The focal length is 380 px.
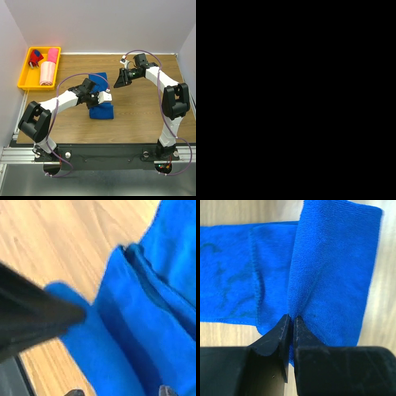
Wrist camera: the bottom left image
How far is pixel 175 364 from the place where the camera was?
0.280 metres

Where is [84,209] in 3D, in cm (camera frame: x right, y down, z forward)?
(-1.2, -8.7, 38.9)

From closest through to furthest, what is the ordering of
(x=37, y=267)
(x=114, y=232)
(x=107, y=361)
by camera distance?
(x=107, y=361) < (x=114, y=232) < (x=37, y=267)

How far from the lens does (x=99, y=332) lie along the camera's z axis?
0.294 metres

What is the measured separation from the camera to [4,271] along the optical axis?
27.6cm

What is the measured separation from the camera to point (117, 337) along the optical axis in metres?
0.325

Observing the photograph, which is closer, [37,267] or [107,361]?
[107,361]

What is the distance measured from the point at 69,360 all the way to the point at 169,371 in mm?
161

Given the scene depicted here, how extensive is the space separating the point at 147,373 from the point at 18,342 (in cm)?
10.6

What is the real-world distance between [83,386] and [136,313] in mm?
128

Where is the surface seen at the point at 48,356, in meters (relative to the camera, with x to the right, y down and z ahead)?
(-0.059, 0.072, 0.456)

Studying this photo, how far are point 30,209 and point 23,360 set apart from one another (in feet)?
0.642

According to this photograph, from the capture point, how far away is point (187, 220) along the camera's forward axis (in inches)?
10.89

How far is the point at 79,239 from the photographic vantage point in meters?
0.399

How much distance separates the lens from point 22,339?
0.875 ft

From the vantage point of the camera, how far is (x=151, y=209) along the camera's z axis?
1.028ft

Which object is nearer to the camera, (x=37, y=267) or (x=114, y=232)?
(x=114, y=232)

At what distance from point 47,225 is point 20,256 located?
0.079 metres

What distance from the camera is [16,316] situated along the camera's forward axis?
0.264 m

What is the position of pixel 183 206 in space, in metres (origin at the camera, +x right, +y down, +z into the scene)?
(0.063, -0.066, 0.279)

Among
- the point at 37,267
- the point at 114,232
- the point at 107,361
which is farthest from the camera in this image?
the point at 37,267
